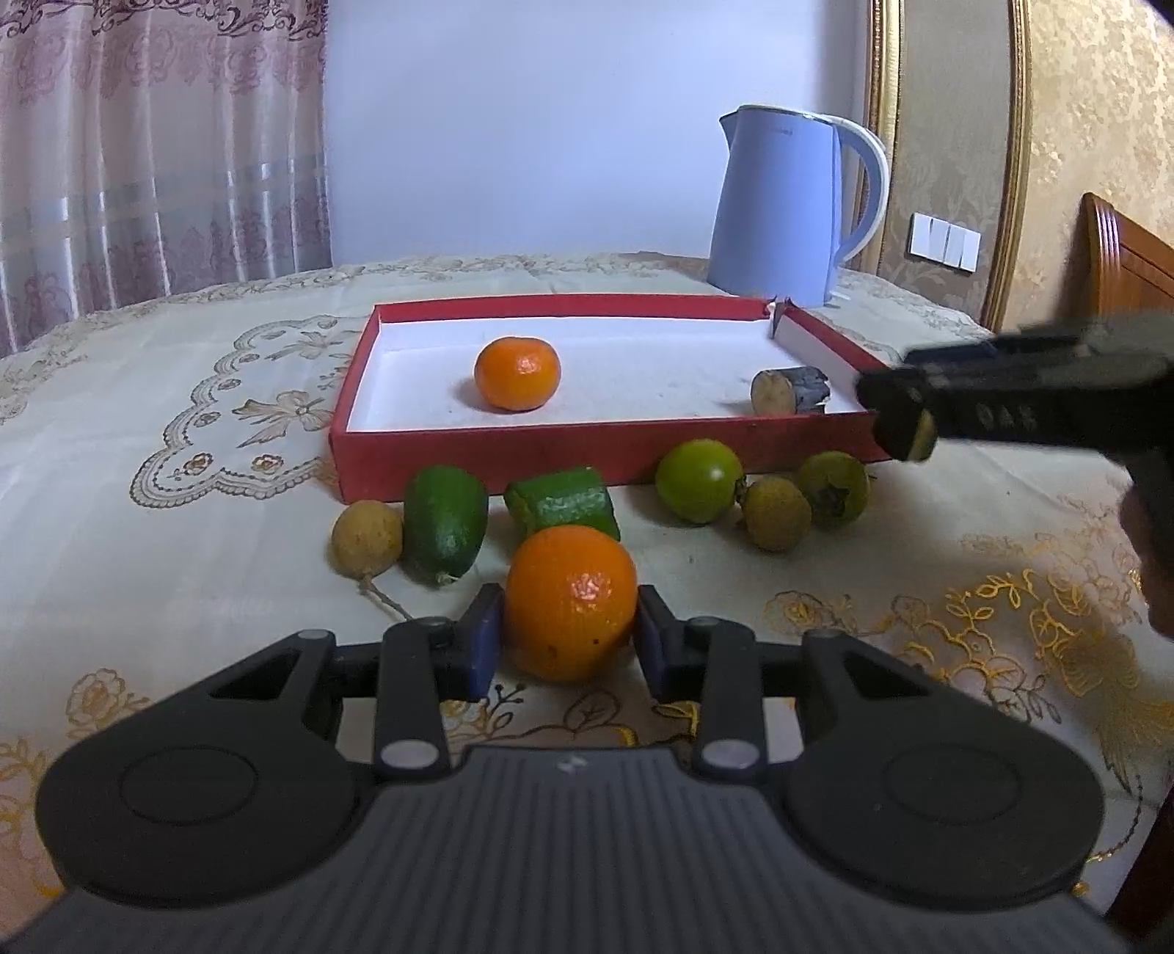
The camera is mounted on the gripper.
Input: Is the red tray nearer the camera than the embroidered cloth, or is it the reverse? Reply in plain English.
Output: Checking the red tray against the embroidered cloth, the one with less depth is the red tray.
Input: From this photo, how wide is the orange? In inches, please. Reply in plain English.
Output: The orange measures 1.3in across.
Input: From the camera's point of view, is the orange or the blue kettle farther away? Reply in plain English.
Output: In this photo, of the blue kettle and the orange, the more distant one is the blue kettle.
